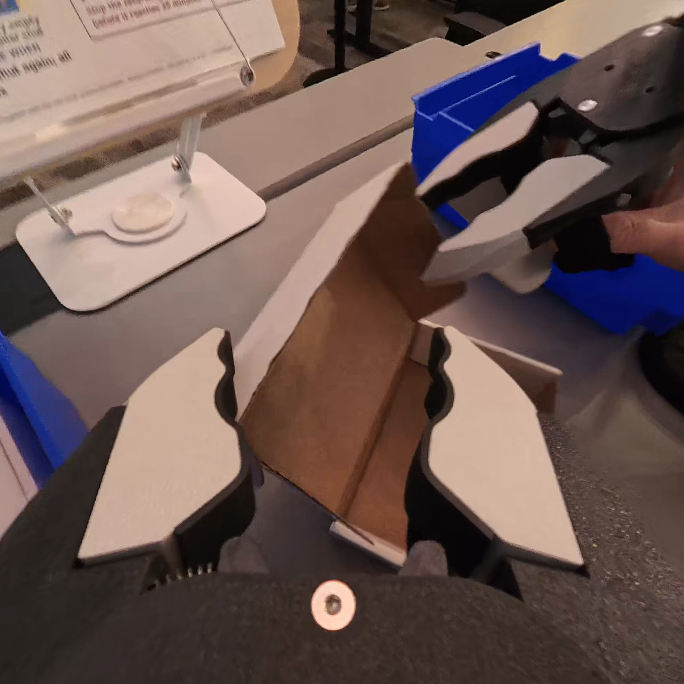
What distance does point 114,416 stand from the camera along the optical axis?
84 mm

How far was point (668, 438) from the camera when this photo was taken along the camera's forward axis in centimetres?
28.3

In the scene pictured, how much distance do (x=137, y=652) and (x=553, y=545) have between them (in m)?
0.063

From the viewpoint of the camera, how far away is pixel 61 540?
0.058 meters

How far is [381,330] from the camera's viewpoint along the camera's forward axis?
24.3 cm

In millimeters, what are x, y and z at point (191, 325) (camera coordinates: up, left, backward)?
(14, 136, -325)

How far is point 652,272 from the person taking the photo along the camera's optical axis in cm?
27.5

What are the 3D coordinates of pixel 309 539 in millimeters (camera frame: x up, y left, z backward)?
(-132, 22, -237)

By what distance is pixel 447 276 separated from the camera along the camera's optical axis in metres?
0.194

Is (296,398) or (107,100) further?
(107,100)

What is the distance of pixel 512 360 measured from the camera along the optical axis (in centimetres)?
25.9

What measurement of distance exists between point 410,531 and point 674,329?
0.950ft

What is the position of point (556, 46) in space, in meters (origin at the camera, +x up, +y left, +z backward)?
(0.572, -0.416, -0.723)

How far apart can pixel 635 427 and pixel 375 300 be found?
0.777 feet

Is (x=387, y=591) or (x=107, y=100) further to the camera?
(x=107, y=100)

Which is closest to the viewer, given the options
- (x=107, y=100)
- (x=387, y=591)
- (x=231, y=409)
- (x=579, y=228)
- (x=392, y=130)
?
(x=387, y=591)

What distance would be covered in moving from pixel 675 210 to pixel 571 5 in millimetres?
1041

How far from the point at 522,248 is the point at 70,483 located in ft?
0.622

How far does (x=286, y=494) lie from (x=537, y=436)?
208mm

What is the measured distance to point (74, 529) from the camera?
60 mm

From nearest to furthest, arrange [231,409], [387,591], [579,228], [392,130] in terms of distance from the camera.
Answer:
1. [387,591]
2. [231,409]
3. [579,228]
4. [392,130]

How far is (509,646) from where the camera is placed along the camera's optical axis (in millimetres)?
45

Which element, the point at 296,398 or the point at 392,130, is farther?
the point at 392,130
